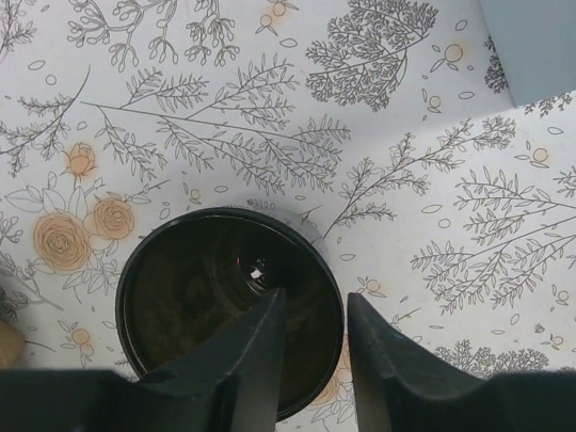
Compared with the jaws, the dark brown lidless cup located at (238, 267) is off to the left.
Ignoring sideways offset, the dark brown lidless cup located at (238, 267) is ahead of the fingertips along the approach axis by 1.6 inches.
